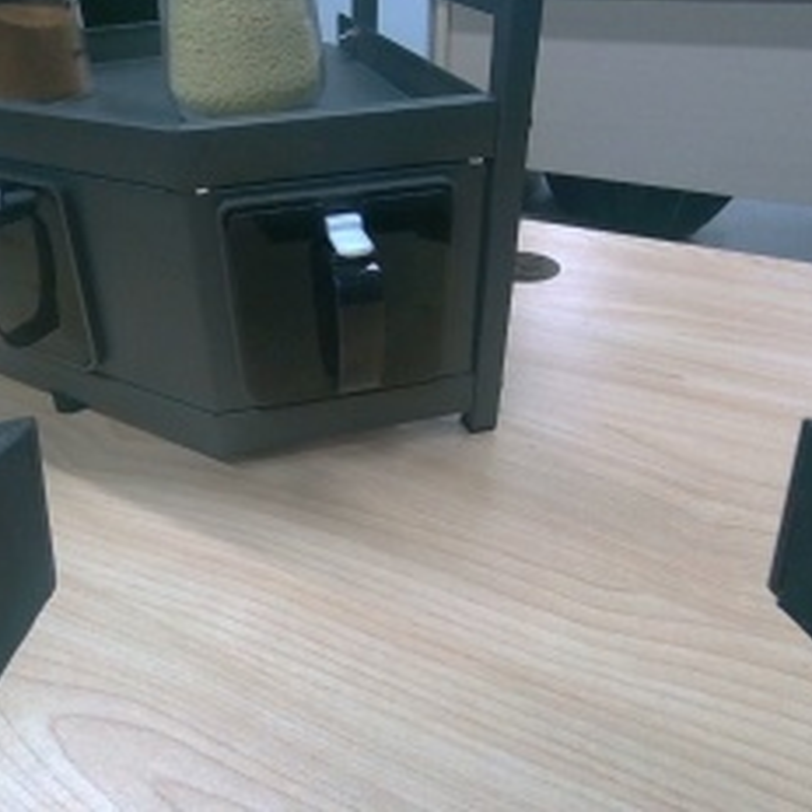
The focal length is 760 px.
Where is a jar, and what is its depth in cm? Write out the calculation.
Location: (243, 36)
Edge pixels: (166, 45), (320, 45)
Size in pixels = 320 - 166 = 154 px
True size ≈ 6.8 cm
Depth = focal length · true size / size in pixels = 760 · 6.8 / 154 = 33.6 cm
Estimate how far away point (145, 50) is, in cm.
53.3
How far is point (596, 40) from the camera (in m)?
1.57
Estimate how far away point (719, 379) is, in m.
0.44
